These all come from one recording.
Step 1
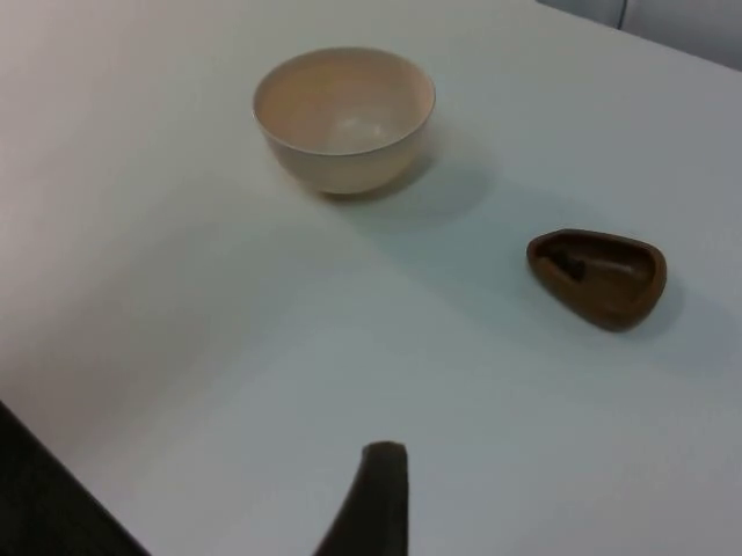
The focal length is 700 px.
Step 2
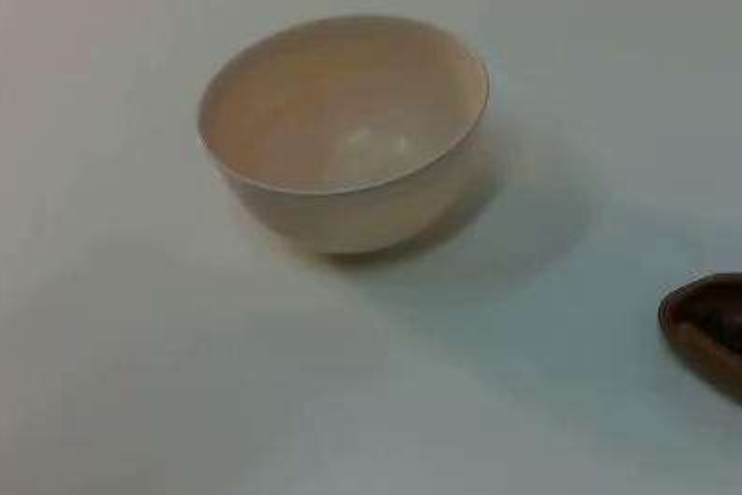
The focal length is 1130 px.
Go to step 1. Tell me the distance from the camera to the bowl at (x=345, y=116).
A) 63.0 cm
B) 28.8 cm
A) 63.0 cm
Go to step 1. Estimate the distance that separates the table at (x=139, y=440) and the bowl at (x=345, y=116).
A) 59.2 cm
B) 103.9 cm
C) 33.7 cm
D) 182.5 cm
C) 33.7 cm
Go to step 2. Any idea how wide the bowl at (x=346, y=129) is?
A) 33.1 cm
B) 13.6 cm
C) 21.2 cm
B) 13.6 cm
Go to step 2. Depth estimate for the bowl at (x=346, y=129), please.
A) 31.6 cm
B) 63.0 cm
B) 63.0 cm
